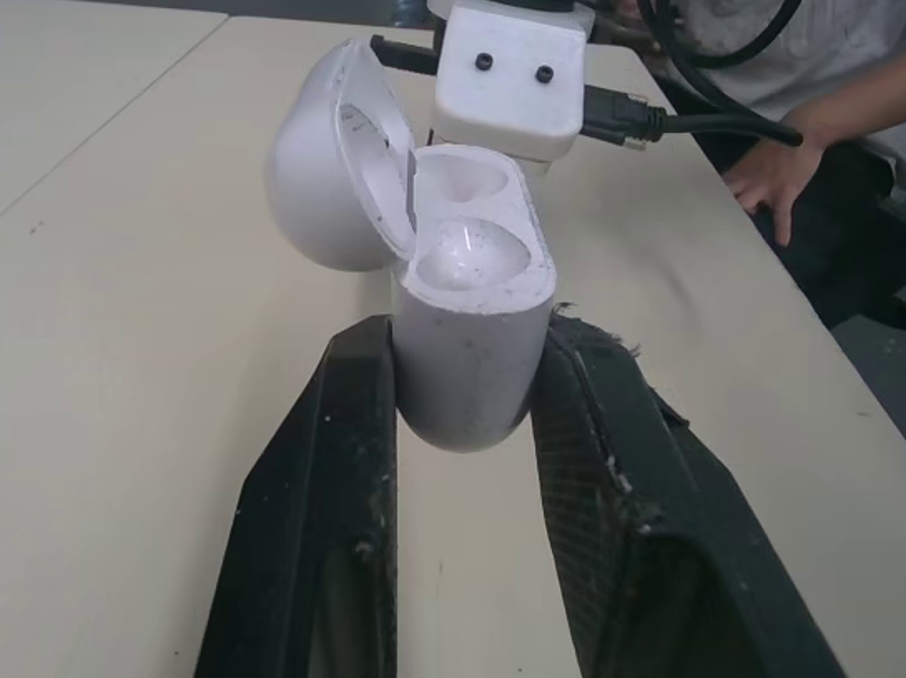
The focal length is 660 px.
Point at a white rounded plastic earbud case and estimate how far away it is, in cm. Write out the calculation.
Location: (444, 216)
Edges: (314, 68), (528, 395)
Size in pixels = sqrt((528 - 314)**2 + (395 - 68)**2) = 391 px
Real size ~ 5.2 cm
Distance from the camera = focal length * real size / size in pixels = 660 * 5.2 / 391 = 8.8 cm
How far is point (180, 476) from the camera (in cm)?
20.6
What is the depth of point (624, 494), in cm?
6.0
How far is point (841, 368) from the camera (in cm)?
27.0
